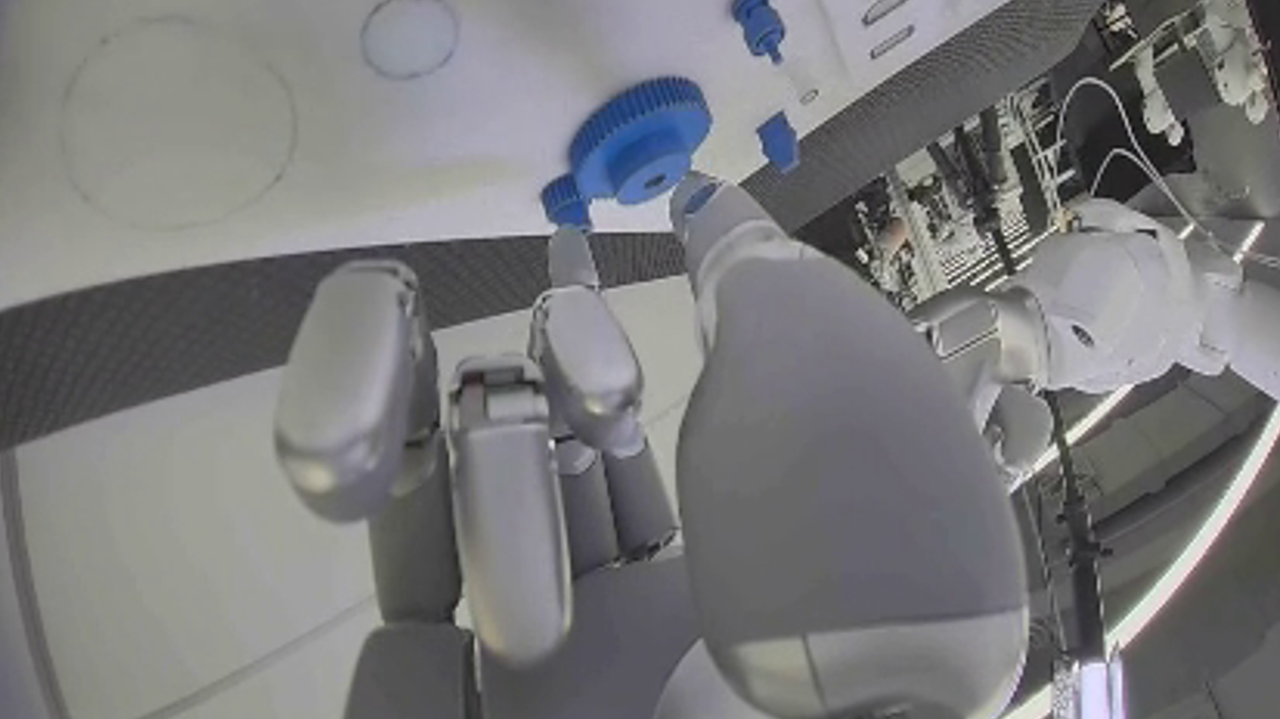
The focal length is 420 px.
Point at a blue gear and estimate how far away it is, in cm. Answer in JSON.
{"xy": [643, 141], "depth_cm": 15.0}
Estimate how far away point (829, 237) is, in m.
1.836
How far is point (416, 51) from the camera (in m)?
0.078
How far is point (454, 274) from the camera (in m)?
0.207
